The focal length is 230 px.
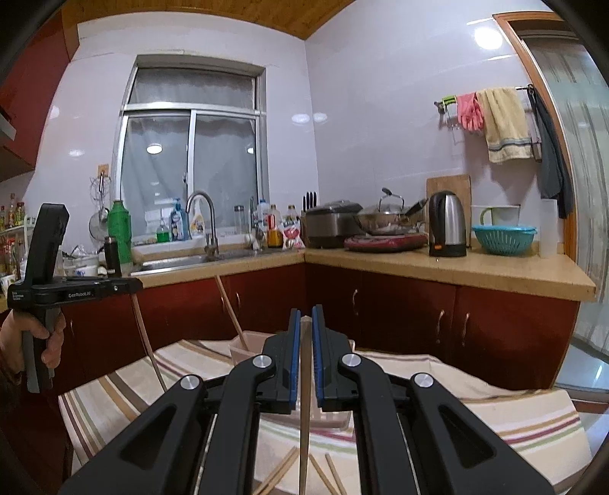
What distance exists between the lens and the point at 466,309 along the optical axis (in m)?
0.502

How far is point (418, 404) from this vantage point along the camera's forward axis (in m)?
0.056

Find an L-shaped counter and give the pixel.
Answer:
[495, 270]

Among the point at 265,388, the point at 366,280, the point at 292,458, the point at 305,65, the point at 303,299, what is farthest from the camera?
the point at 305,65

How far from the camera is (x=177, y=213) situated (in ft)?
4.060

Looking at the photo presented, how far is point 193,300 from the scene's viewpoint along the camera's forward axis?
813 mm

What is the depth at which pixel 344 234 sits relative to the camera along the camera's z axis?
1.159m

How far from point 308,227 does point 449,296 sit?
831 millimetres

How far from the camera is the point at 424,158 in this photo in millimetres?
1062

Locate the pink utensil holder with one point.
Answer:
(244, 352)

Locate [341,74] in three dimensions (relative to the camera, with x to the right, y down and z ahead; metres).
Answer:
(0.281, -1.429, 1.400)

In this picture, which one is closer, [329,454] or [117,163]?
[329,454]

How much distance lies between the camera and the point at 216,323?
0.868m

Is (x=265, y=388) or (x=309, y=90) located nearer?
(x=265, y=388)

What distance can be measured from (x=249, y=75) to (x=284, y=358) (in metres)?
2.251

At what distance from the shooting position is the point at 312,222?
1.202m

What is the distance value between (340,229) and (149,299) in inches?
36.09

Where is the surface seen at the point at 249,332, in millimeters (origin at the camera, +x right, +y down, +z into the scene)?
(-93, 126, 369)

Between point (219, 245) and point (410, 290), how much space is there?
1.149 meters
